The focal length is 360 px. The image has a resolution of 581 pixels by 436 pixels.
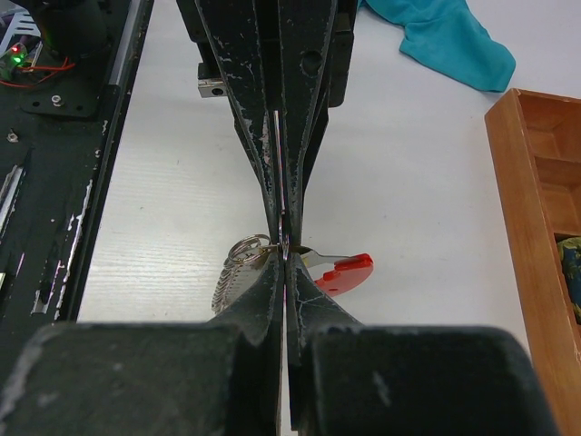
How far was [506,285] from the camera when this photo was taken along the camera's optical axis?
1.124 feet

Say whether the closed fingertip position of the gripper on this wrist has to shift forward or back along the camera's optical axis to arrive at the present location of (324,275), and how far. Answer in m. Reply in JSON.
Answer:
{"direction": "forward", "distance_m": 0.062}

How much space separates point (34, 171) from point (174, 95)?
0.151 meters

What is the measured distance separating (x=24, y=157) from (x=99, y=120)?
0.073 m

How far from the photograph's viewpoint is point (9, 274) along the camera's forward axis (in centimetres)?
28.1

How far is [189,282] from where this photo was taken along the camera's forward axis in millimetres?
301

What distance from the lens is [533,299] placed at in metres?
0.323

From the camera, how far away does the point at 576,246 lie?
305 mm

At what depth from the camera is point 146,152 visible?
13.59 inches

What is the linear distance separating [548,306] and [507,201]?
11.6 cm

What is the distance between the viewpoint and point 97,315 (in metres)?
0.281

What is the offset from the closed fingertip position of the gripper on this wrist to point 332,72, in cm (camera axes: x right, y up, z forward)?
(2.2, 8.6, 1.7)

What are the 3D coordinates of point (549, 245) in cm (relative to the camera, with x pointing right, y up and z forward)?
(23.0, -2.4, 31.1)

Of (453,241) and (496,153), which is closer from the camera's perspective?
(453,241)

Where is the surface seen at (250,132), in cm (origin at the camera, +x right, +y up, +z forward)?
(-1.6, 3.4, 13.9)

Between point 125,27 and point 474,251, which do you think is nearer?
point 474,251

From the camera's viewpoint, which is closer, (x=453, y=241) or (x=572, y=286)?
(x=572, y=286)

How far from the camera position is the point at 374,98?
41.4cm

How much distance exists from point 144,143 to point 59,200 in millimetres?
92

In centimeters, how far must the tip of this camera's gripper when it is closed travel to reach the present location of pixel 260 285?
4.7

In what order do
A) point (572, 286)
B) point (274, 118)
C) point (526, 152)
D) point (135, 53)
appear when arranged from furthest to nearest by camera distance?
point (135, 53), point (526, 152), point (572, 286), point (274, 118)

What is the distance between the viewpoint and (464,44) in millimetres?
455

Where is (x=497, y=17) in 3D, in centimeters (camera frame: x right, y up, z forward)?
(30.3, 29.5, 51.3)

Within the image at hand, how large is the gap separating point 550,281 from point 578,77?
1.156ft

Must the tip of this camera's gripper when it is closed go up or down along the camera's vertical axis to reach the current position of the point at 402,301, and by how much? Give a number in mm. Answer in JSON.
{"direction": "down", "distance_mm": 58}

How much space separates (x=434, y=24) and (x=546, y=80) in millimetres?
170

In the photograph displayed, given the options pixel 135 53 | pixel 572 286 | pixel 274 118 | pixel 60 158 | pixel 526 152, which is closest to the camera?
pixel 274 118
